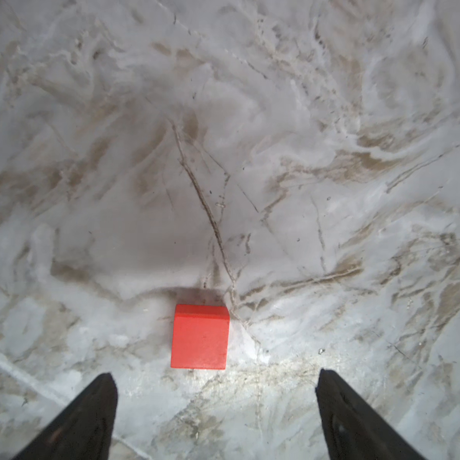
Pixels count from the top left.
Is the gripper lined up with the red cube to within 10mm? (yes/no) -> no
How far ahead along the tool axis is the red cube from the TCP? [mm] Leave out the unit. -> 43
